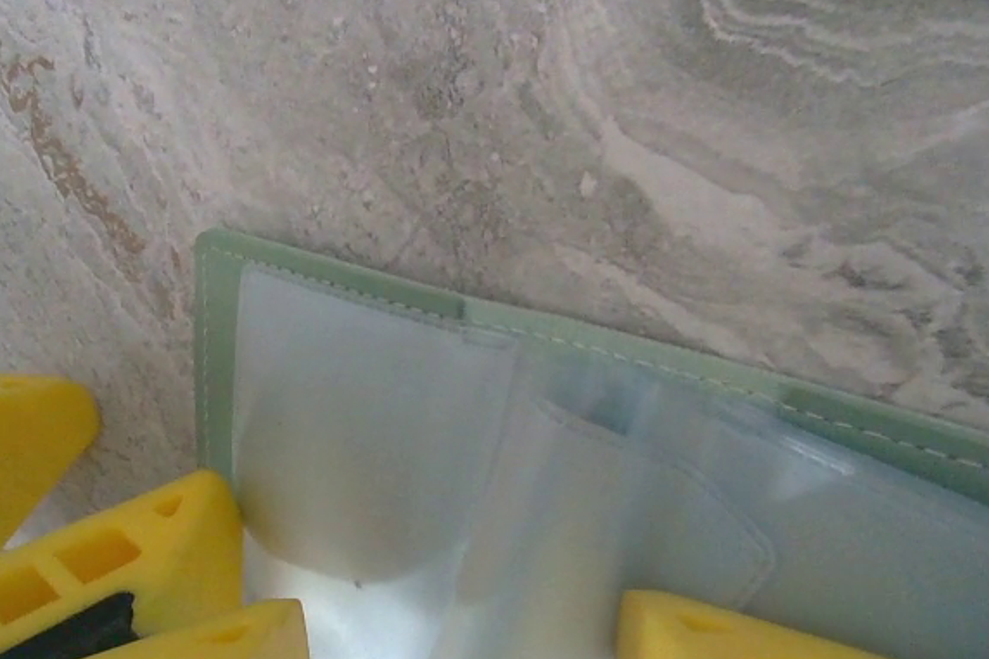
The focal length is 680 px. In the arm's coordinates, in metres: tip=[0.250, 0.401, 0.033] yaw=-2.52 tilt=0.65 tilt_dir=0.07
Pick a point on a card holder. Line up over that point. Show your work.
Card holder: at (459, 486)
Going straight down, the gripper lands at: (509, 590)
Error right in the picture ≈ -0.009 m
Error up in the picture ≈ 0.015 m
Picture right, in the arm's axes = (cos(yaw), sin(yaw)) = (cos(-2.52), sin(-2.52)) = (-0.813, -0.582)
Picture up, in the arm's axes = (-sin(yaw), cos(yaw)) = (0.582, -0.813)
Move = error right * picture right + error up * picture up = -0.009 * (-0.813, -0.582) + 0.015 * (0.582, -0.813) = (0.016, -0.007) m
Target = tip + move = (0.250, 0.401) + (0.016, -0.007) = (0.266, 0.394) m
Length of the move = sqrt(0.016^2 + (-0.007)^2) = 0.017 m
Lined up to begin with (within 0.02 m)? 0.017 < 0.02, so yes
